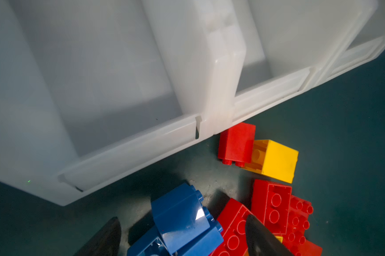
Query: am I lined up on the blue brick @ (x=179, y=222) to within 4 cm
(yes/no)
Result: Yes.
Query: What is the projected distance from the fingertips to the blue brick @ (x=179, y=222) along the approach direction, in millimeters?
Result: Something like 17 mm.
